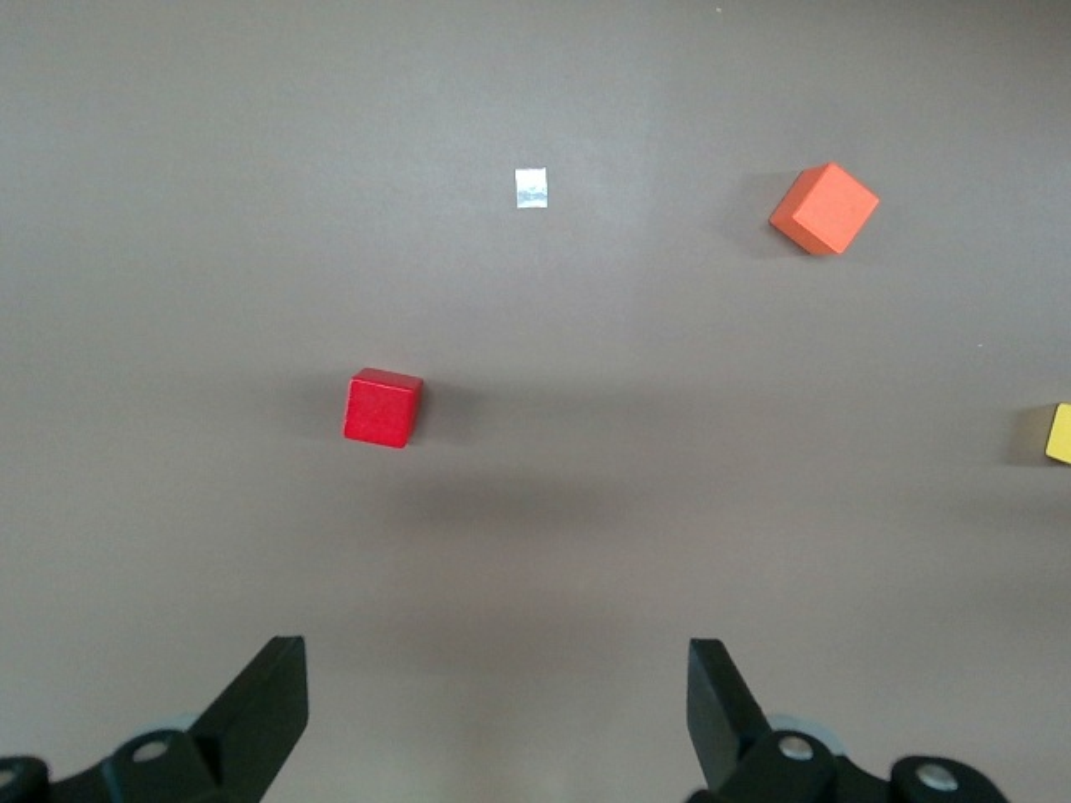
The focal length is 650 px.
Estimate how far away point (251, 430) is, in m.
0.55
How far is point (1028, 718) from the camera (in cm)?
65.4
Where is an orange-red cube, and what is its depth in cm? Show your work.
Position in the image: (827, 204)
Opposite edges: (793, 186), (856, 233)
Size in pixels = sqrt((856 - 793)^2 + (233 - 186)^2) = 79 px
True size: about 6.0 cm
Distance = focal length * true size / size in pixels = 650 * 6.0 / 79 = 49.4 cm
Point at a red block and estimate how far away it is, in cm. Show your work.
Position in the image: (385, 400)
Opposite edges: (375, 442), (389, 371)
Size in pixels = sqrt((389 - 375)^2 + (442 - 371)^2) = 72 px
True size: about 5.7 cm
Distance = focal length * true size / size in pixels = 650 * 5.7 / 72 = 51.5 cm
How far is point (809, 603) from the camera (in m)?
0.61
